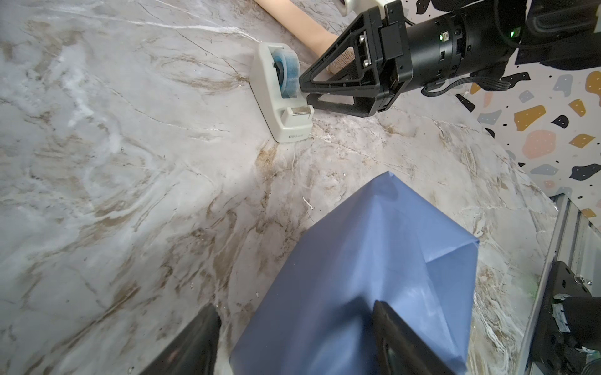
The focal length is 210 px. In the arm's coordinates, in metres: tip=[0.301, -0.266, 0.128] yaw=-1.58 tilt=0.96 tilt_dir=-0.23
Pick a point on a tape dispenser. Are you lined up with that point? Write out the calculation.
Tape dispenser: pixel (273, 107)
Spot straight below the gripper: (290, 319)
Error right in the picture: about 0.001 m
Error up in the picture: about 0.214 m
Picture right, in the arm's axes = (cos(yaw), sin(yaw)) = (cos(-1.58), sin(-1.58)) = (-0.009, -1.000)
Picture up, in the arm's axes = (-sin(yaw), cos(yaw)) = (1.000, -0.009)
Move = error right * picture right + error up * picture up = 0.001 * (-0.009, -1.000) + 0.214 * (1.000, -0.009) = (0.214, -0.003) m
Goal = tip + move = (0.301, -0.266) + (0.214, -0.003) = (0.515, -0.269) m
Length of the move = sqrt(0.214^2 + (-0.003)^2) = 0.214 m
Lined up (within 0.02 m)? 0.214 >= 0.02, so no
